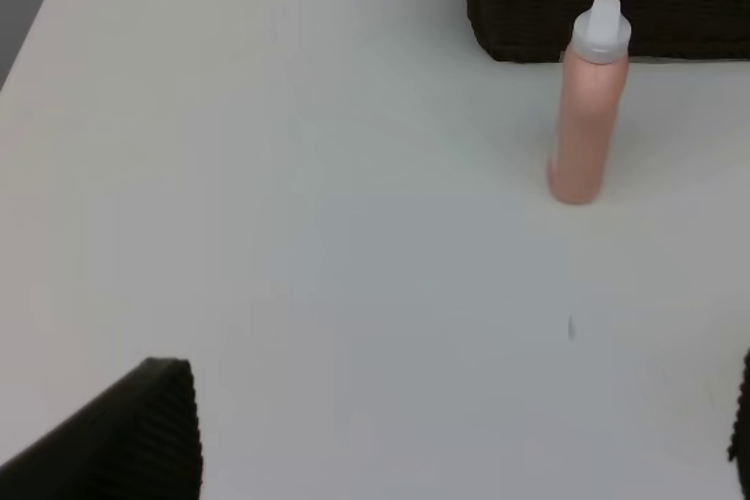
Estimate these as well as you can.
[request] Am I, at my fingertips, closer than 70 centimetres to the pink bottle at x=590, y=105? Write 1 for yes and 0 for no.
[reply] 1
